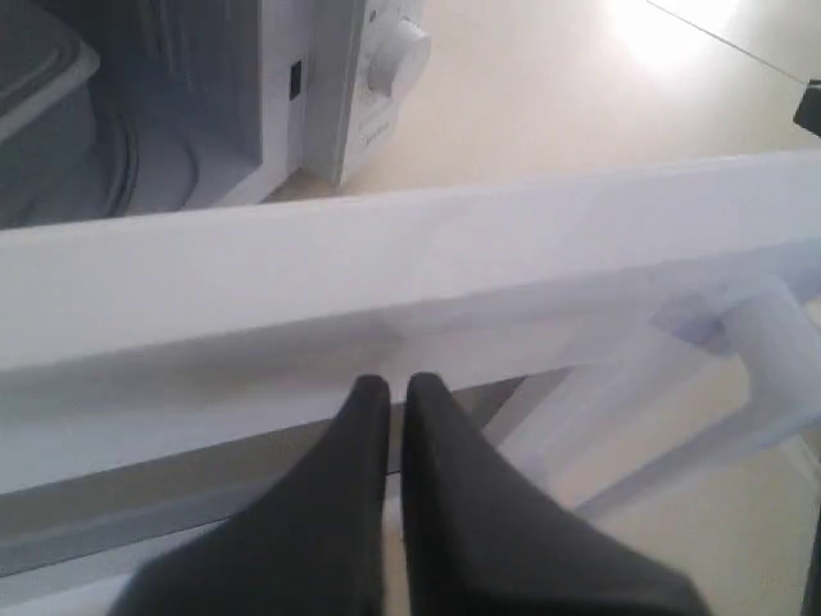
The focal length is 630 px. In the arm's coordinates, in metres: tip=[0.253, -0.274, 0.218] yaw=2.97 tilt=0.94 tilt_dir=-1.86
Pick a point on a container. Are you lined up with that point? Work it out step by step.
Container: pixel (32, 66)
Spot straight below the gripper: (337, 597)
Offset right in the picture ≈ -0.153 m
Offset up in the picture ≈ 0.190 m
Picture right, in the arm's axes = (cos(yaw), sin(yaw)) = (cos(2.97), sin(2.97)) = (-0.985, 0.171)
Picture up, in the arm's axes = (-sin(yaw), cos(yaw)) = (-0.171, -0.985)
Move = offset right * picture right + offset up * picture up = -0.153 * (-0.985, 0.171) + 0.190 * (-0.171, -0.985) = (0.118, -0.213) m
New position = tip + move = (0.253, -0.274) + (0.118, -0.213) = (0.371, -0.487) m
Length of the move = sqrt(0.118^2 + (-0.213)^2) = 0.244 m
Lined up (within 0.02 m)? 0.244 >= 0.02, so no
